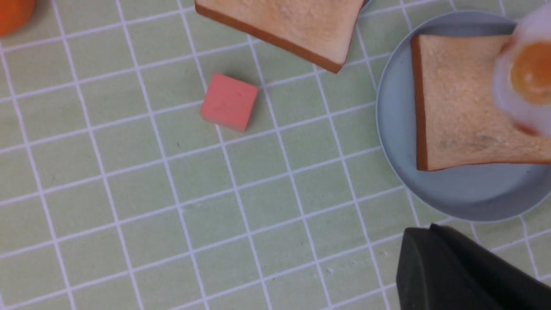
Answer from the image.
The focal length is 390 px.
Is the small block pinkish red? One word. Yes
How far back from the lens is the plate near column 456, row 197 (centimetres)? 34.9 centimeters.
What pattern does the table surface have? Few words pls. grid of white lines
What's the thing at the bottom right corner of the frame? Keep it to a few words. black gripper finger
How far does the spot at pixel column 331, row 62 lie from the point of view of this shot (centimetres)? 29.0 centimeters.
